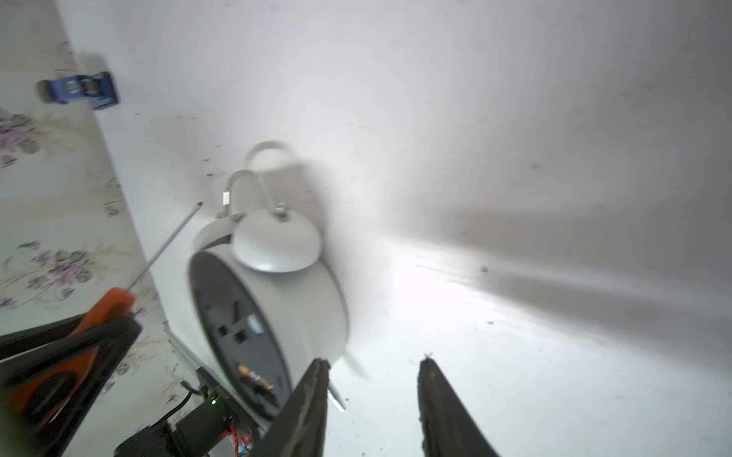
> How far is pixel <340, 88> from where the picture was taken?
about 0.126 metres
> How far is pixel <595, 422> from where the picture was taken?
about 0.099 metres
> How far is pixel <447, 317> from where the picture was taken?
about 0.127 metres
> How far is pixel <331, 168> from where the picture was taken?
about 0.144 metres
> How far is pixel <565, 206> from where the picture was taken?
about 0.086 metres
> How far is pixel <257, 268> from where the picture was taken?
about 0.135 metres
